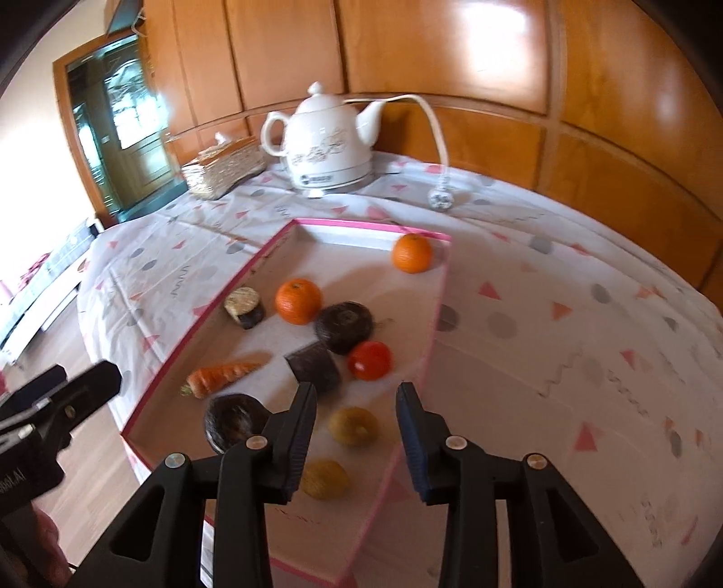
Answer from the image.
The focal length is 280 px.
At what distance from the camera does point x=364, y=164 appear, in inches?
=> 16.7 in
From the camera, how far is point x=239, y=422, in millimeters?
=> 154 mm
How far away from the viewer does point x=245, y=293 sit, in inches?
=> 9.4 in
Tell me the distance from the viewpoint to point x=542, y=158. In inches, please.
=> 12.2 in
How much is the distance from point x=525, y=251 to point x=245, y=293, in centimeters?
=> 31.0 cm
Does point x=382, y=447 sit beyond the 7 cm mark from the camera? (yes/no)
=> yes
